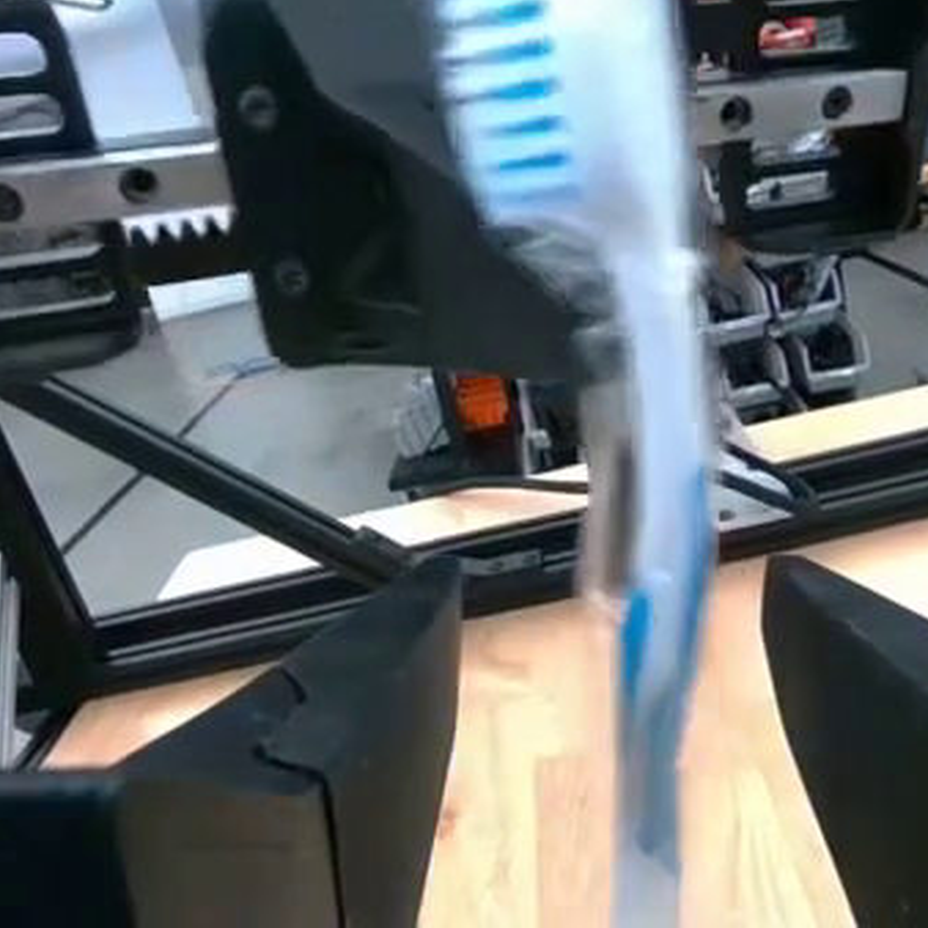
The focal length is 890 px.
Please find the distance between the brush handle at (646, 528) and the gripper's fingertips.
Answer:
2.8 centimetres
